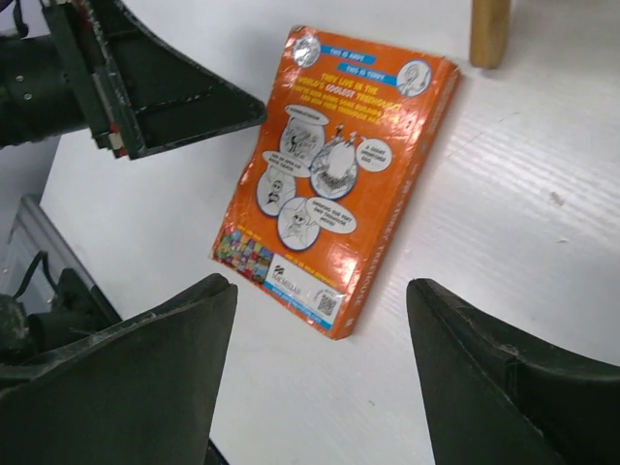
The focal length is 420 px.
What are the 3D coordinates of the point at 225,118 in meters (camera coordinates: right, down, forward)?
(-0.052, -0.070, 0.260)

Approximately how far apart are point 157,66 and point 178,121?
1.25 inches

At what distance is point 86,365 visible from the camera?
0.223 ft

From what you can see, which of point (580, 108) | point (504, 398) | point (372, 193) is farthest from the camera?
point (372, 193)

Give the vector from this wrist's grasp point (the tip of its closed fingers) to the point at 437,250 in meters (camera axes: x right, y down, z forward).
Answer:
(0.080, -0.006, 0.121)

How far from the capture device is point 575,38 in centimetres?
22.7

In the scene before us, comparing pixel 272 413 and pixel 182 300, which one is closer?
pixel 182 300

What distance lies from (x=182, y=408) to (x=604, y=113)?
246mm

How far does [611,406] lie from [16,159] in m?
0.76

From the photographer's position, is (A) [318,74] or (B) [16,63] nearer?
(B) [16,63]

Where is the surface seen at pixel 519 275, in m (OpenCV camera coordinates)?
(0.123, 0.025, 0.239)

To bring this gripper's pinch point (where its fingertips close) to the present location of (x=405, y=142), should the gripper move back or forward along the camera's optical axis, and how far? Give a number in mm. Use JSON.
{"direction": "forward", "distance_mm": 113}

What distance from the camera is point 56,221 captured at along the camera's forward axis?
1.978 feet

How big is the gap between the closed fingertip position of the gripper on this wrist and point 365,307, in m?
0.16

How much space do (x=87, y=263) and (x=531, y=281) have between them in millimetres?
514

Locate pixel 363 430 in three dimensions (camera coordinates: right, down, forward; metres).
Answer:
(0.039, 0.142, 0.297)

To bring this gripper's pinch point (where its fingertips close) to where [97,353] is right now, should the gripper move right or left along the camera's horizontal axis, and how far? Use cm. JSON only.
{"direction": "left", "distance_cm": 4.2}

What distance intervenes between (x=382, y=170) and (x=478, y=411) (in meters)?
0.20

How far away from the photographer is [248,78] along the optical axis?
0.38 meters

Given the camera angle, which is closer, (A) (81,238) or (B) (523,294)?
(B) (523,294)

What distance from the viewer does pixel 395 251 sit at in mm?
288

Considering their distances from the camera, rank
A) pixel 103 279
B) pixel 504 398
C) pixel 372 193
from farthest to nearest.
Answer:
pixel 103 279 > pixel 372 193 > pixel 504 398

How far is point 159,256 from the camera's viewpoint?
0.45 metres

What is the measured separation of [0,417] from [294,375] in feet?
0.99

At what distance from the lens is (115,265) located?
503 mm

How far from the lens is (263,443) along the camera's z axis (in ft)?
1.16

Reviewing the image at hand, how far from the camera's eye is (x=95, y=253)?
1.748 feet
